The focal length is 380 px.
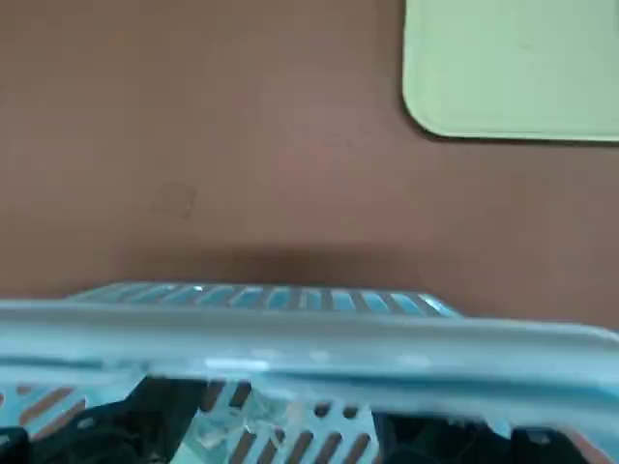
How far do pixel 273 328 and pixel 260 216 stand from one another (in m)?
0.175

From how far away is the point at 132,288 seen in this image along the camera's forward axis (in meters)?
0.242

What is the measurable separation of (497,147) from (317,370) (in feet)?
0.754

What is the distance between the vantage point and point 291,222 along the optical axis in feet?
0.872

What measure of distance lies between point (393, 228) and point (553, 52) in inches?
6.25

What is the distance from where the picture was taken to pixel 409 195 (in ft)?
0.861

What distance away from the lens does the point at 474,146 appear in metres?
0.258

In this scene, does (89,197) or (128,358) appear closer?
(128,358)

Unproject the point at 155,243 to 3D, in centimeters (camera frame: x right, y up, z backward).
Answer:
(-11.3, -0.5, -26.9)

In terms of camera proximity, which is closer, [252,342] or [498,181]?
[252,342]

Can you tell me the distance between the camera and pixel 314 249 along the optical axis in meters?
0.268

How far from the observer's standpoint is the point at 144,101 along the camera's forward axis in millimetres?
257

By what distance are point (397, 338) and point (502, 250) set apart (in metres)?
0.208

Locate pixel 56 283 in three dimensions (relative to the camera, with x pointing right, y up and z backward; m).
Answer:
(-0.189, -0.035, -0.273)

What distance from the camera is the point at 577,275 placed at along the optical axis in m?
0.267

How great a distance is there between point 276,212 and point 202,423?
16.8 centimetres

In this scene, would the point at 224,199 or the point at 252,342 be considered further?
the point at 224,199

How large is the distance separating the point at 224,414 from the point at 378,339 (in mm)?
234

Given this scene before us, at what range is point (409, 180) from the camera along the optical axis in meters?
0.261

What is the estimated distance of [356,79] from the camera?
9.98 inches

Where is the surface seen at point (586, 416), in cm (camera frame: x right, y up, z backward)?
(6.7, -4.4, -9.0)
